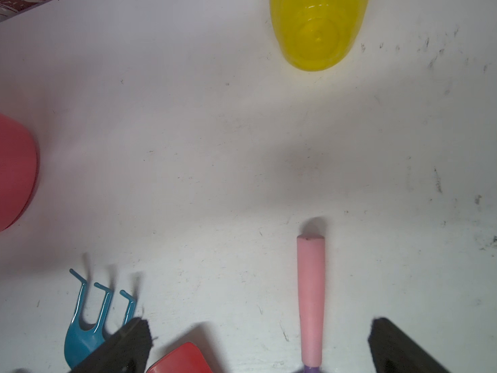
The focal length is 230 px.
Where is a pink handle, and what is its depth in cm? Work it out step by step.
Pixel: (311, 257)
Endpoints: (299, 301), (324, 301)
Span in pixels = 324 - 299 = 25 px
Real span ≈ 2.1 cm
Distance from the camera = focal length · real span / span in pixels = 230 · 2.1 / 25 = 19.3 cm
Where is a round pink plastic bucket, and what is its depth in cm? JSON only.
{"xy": [0, 187], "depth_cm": 26.4}
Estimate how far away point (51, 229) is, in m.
0.284
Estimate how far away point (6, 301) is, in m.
0.281
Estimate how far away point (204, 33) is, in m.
0.283
